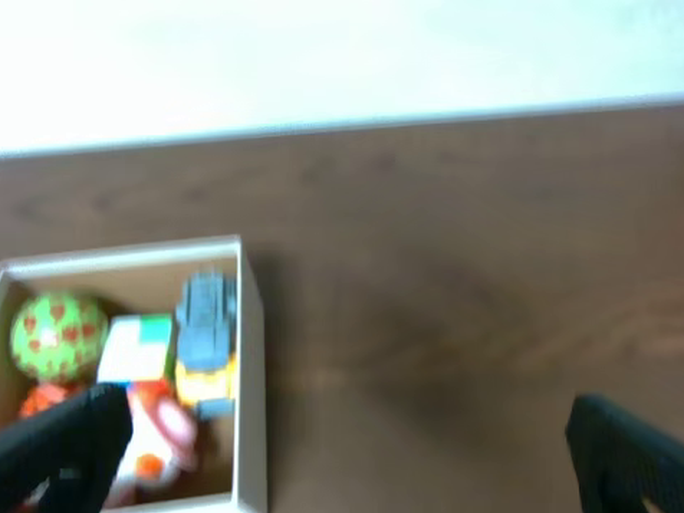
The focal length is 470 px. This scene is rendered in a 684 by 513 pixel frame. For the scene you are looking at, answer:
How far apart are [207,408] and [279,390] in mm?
65

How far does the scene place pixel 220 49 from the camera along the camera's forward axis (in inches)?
19.45

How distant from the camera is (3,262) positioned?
491 millimetres

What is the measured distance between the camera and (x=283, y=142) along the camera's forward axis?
0.593 metres

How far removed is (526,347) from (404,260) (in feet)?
0.458

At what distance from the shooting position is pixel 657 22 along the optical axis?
52.7cm

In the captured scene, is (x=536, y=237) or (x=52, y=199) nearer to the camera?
(x=536, y=237)

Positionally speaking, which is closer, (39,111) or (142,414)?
(142,414)

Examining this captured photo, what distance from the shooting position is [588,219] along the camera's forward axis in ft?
1.626

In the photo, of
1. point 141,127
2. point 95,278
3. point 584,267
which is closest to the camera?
point 95,278

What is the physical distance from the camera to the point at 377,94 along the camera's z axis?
56.2 cm

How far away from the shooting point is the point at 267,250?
0.487 metres

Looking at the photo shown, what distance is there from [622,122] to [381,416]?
0.499 m

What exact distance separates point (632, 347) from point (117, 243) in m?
0.515

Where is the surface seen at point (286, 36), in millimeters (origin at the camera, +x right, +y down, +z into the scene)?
(-58, -233, 491)

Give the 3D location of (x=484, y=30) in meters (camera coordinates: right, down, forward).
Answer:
(0.159, -0.251, 0.513)

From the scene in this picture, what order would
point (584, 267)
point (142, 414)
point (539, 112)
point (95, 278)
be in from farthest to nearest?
1. point (539, 112)
2. point (584, 267)
3. point (95, 278)
4. point (142, 414)

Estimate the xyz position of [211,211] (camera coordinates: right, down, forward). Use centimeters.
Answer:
(-14.6, -5.0, 52.5)

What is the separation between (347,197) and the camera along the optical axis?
0.530 m

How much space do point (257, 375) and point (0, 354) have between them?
0.606ft

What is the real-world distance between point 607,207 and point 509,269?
0.148m

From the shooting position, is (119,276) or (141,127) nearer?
(119,276)

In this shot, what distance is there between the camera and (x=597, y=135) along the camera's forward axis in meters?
0.581
